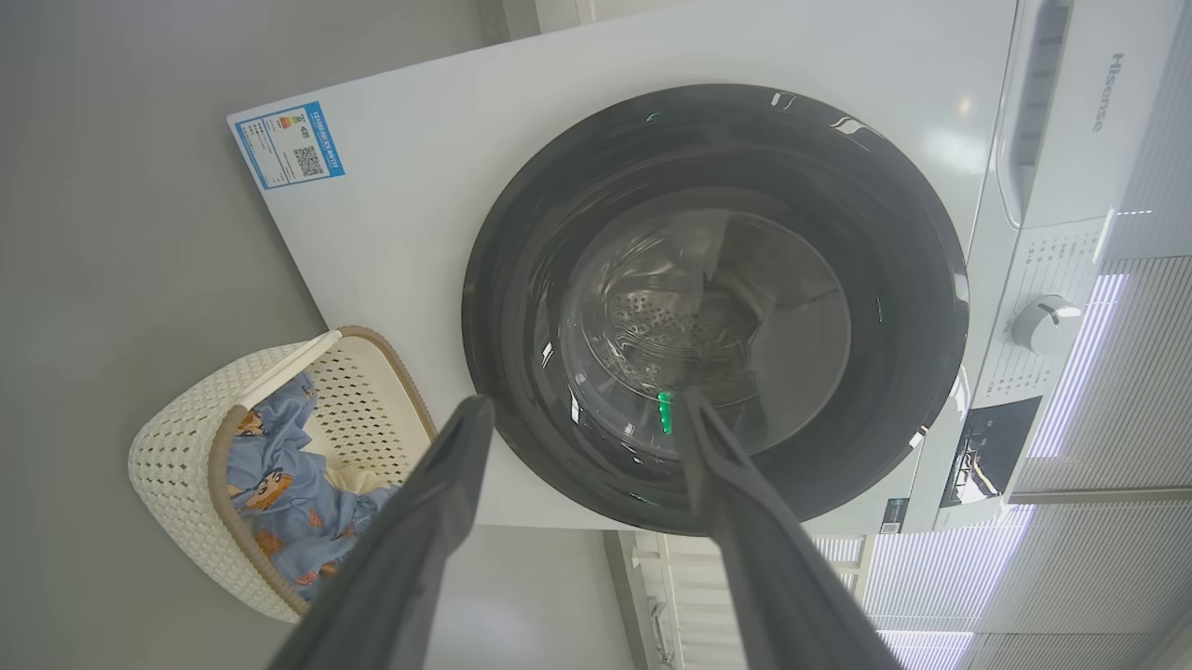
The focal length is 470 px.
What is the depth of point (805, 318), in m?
0.470
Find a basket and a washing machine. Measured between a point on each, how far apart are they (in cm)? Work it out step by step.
Basket: at (370, 429), depth ≈ 55.1 cm
Washing machine: at (751, 201), depth ≈ 39.5 cm
Gap across the image ≈ 46.0 cm
Depth gap = 55.1 - 39.5 = 15.6 cm
Straight-line distance = sqrt(gap across the image^2 + depth gap^2) = sqrt(46.0^2 + 15.6^2) = 48.6 cm
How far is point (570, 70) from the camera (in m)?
0.364
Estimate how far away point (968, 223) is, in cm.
38.7
